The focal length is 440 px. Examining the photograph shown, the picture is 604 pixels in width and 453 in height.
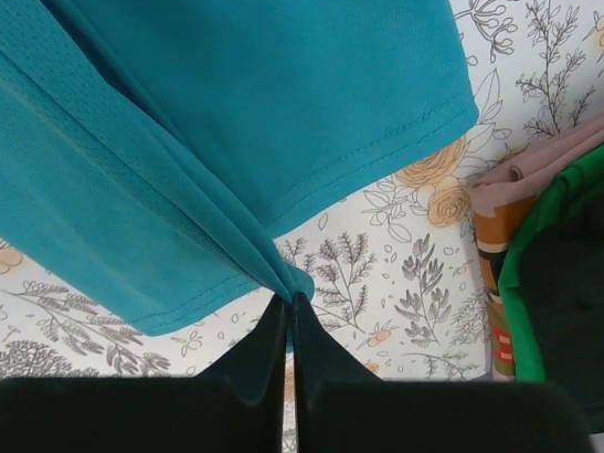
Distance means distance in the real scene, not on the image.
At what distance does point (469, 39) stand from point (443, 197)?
80 millimetres

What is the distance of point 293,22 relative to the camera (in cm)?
15.2

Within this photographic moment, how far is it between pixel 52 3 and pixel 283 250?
13.9cm

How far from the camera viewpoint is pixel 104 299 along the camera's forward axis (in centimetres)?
19.9

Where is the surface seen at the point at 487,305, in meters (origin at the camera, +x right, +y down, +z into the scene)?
(0.126, 0.054, 0.295)

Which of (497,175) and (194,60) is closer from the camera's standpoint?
(194,60)

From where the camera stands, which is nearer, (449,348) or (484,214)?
(484,214)

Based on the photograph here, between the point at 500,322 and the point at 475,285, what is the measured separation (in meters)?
0.030

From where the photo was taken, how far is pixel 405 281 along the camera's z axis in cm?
26.5

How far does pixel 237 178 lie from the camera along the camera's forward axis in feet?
0.602

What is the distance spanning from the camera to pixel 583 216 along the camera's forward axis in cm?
17.7

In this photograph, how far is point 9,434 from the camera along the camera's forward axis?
0.030m

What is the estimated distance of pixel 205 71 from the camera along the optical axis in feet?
0.515

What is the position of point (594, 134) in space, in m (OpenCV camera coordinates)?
(0.142, -0.045, 0.213)

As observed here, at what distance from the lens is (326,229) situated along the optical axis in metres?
0.223

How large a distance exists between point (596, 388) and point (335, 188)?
20.9 centimetres

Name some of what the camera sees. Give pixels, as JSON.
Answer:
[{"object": "cloth", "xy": [159, 114]}]
